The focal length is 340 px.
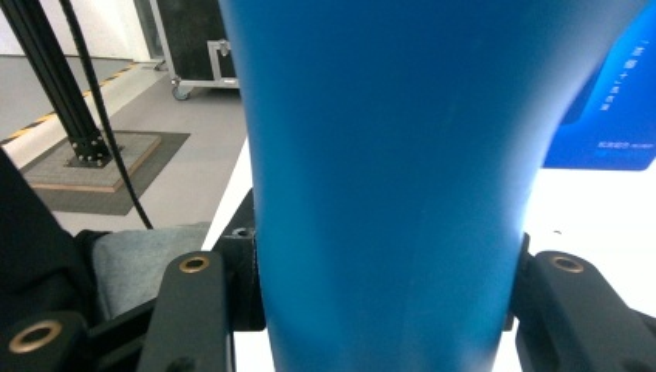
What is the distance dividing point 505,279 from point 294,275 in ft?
0.140

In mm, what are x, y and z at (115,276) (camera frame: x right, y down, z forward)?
(-197, 84, 310)

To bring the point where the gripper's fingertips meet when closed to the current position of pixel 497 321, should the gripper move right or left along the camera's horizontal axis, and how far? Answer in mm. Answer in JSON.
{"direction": "right", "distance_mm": 28}

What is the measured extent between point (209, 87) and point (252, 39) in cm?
246.6

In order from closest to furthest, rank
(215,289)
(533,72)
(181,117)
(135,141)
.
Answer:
(533,72) → (215,289) → (135,141) → (181,117)

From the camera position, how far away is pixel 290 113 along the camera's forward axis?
49 millimetres

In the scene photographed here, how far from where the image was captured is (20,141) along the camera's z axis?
1.636 meters

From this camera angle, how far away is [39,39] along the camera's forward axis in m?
1.178

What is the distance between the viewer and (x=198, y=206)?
1.304 m

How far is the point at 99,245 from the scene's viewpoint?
1.083 ft

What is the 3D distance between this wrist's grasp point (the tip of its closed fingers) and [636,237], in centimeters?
25.5

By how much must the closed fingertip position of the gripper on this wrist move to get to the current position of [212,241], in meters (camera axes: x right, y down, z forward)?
(-0.090, 0.033, 0.126)

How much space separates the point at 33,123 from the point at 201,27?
1.047 m

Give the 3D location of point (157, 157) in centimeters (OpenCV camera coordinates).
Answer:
(-80.8, -13.4, 159.1)

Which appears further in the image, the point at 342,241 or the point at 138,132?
the point at 138,132

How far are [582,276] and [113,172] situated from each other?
167.4cm

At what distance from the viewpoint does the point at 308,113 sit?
4.8 centimetres

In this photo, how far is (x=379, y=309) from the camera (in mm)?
61

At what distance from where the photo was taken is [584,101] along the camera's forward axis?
0.889 ft

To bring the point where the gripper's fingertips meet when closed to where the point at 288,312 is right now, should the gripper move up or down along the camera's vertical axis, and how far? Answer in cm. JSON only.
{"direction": "down", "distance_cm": 2.0}

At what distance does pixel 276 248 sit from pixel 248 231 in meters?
0.026

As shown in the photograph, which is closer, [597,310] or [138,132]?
[597,310]

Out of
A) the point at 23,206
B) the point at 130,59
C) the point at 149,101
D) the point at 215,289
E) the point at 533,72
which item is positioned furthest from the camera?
the point at 130,59

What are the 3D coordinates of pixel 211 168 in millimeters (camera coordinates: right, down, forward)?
(-525, -78, 1519)

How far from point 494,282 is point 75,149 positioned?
1.805 meters

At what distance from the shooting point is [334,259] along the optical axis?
0.058 meters
